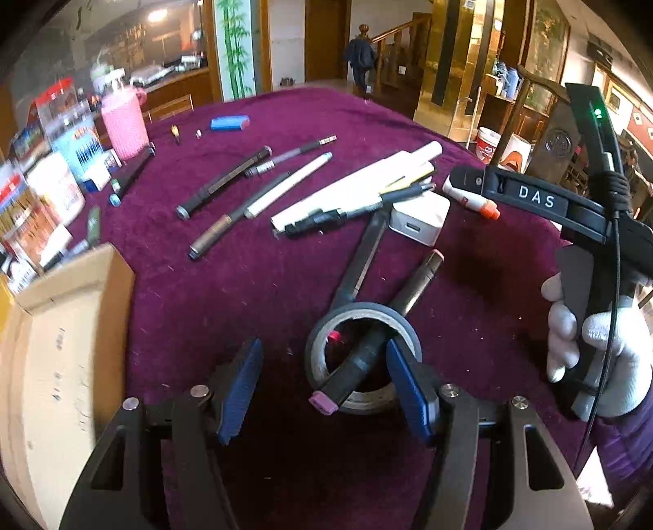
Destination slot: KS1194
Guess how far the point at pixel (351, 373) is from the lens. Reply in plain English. The depth of the point at pixel (351, 373) is 11.5 cm.
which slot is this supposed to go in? KS1194
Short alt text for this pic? Gripper over pens on a purple-covered table
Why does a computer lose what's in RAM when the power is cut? RAM is volatile memory, so it needs continuous power to hold its data.
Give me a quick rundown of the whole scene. A table covered in dark purple cloth holds scattered pens and markers, a roll of tape, a small white case and various containers along the left side. Black gripper jaws with blue pads reach in from the bottom, and a white-gloved hand holds another black device on the right. A room with wooden furniture and a staircase is in the background.
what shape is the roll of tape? A ring
